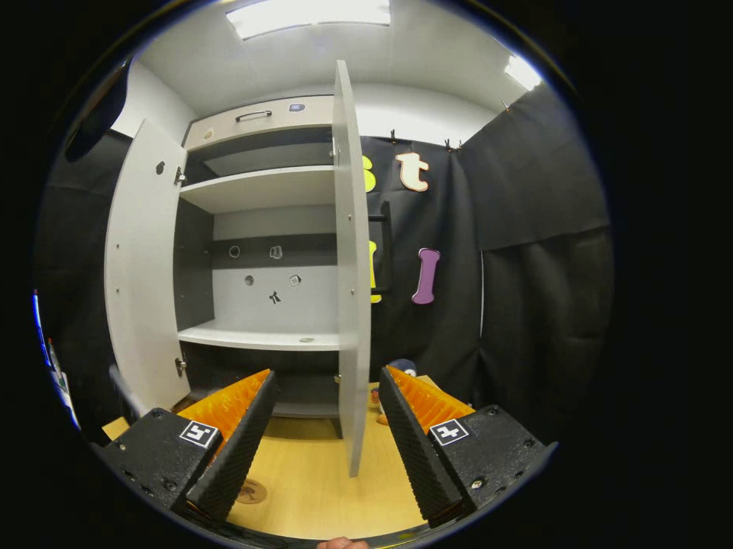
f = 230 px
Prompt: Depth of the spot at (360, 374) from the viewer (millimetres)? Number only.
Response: 251

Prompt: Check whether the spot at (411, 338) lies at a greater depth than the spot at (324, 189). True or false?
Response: True.

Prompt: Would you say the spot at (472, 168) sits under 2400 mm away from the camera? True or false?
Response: True.

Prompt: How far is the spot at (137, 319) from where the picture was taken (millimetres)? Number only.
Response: 308

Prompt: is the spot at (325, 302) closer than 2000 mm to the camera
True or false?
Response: True.

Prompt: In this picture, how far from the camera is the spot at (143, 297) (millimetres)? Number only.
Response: 341

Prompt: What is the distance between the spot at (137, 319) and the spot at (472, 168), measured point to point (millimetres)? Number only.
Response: 1593

